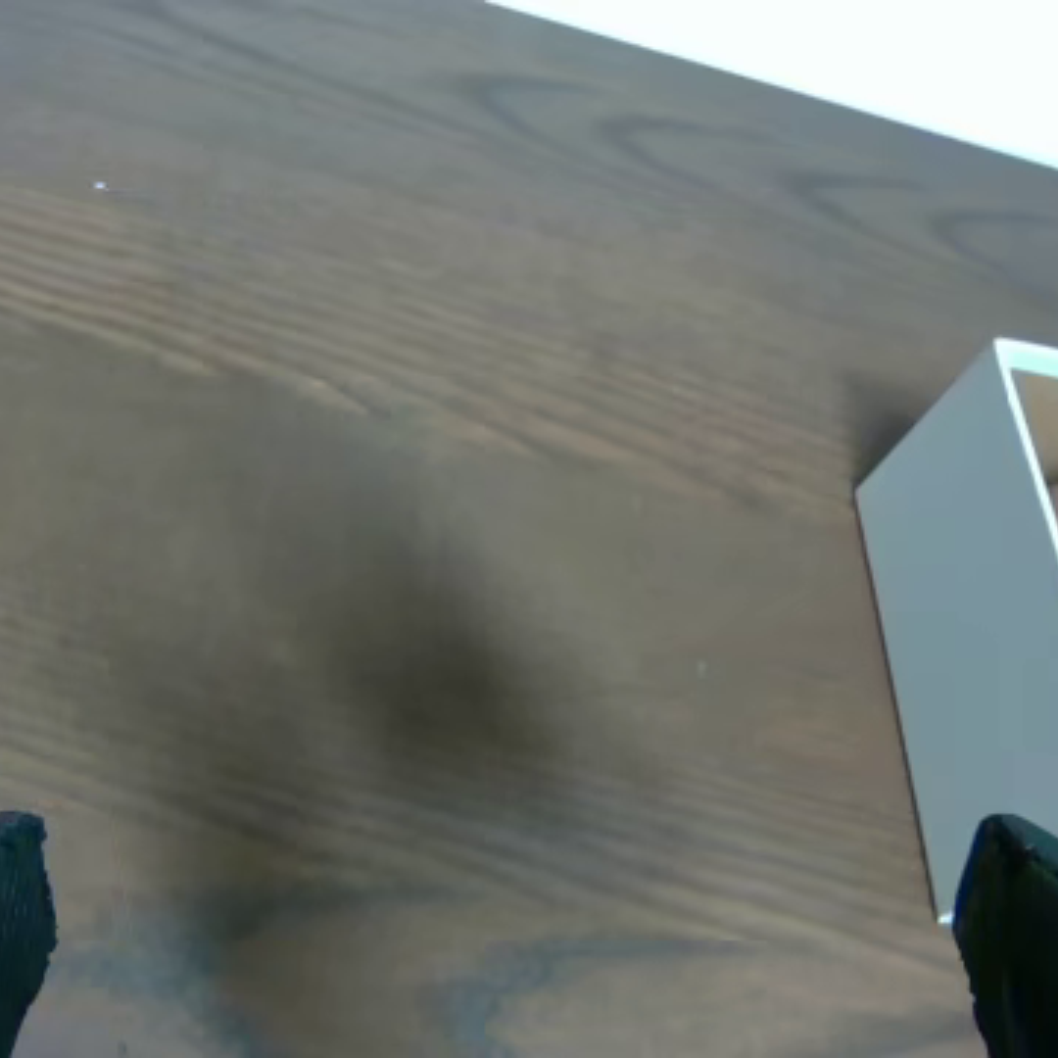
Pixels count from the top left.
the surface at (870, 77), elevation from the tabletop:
0.023 m
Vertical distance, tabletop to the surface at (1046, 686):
0.082 m
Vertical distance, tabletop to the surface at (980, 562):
0.067 m
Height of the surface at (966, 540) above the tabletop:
0.063 m
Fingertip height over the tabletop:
0.215 m
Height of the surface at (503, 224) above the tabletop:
0.000 m
